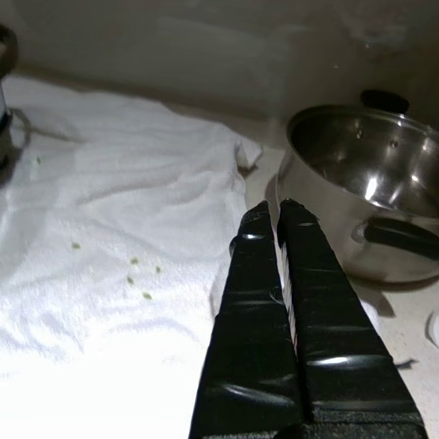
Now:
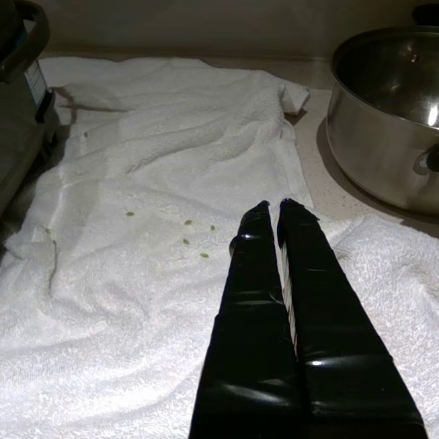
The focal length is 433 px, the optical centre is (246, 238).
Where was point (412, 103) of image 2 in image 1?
[354, 173]
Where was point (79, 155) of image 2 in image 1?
[29, 180]
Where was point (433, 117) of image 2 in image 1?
[371, 188]
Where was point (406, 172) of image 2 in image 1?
[344, 238]
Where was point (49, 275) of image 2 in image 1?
out of view
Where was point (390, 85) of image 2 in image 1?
[336, 155]
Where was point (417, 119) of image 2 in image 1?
[357, 189]
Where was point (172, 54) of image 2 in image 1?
[135, 93]
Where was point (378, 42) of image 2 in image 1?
[329, 116]
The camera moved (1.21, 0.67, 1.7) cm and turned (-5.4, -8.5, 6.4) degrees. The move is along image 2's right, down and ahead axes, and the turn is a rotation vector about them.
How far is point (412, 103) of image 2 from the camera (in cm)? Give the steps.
Match in image 1: (354, 173)
Lens distortion: small
Without the rotation = (354, 173) rotated by (5.4, 8.5, -6.4) degrees = (417, 110)
Shift in y = 110 - 103 = 7 px, too small to triangulate
Estimated depth ≈ 53.8 cm
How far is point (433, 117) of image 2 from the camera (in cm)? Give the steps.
Match in image 1: (371, 188)
Lens distortion: small
Without the rotation = (371, 188) rotated by (5.4, 8.5, -6.4) degrees = (438, 124)
Shift in y = 124 - 117 = 7 px, too small to triangulate
Estimated depth ≈ 53.0 cm
